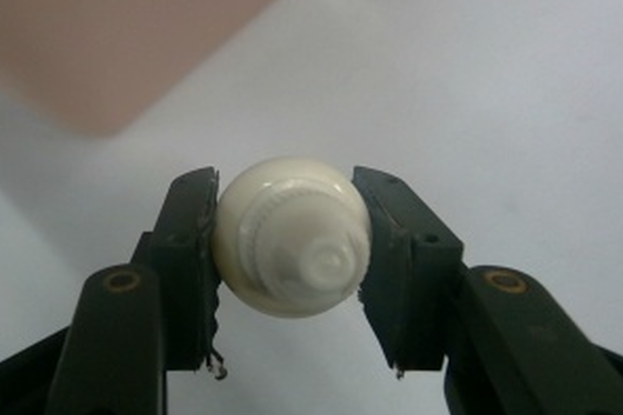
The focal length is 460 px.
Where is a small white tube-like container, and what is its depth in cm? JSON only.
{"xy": [291, 236], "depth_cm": 7.9}
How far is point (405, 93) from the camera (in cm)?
20.4
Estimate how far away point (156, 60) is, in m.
0.167
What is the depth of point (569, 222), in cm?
19.8
